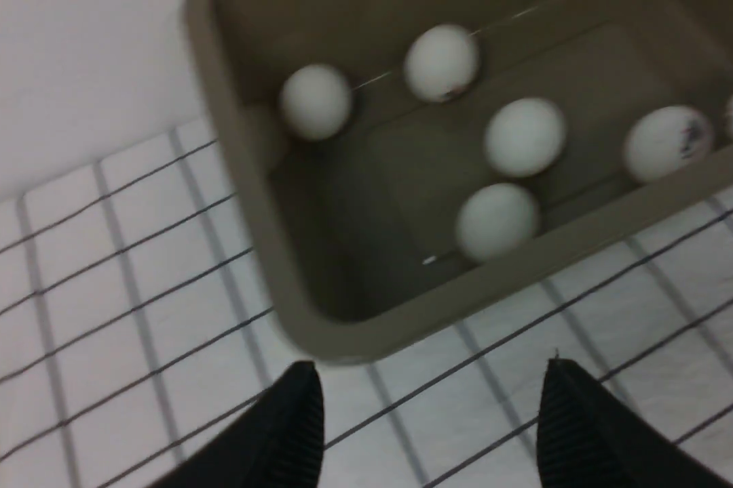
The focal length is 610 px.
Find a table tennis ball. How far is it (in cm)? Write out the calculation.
Pixel: (442, 62)
Edge pixels: (408, 84), (476, 43)
Size in pixels = √((476 - 408)² + (84 - 43)²) = 79 px
Real size ≈ 4.5 cm
Distance from the camera = focal length × real size / size in pixels = 610 × 4.5 / 79 = 34.7 cm
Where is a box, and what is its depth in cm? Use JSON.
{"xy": [351, 198], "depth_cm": 34.3}
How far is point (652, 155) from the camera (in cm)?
30.3
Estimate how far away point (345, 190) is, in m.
0.346
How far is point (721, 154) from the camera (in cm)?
23.1
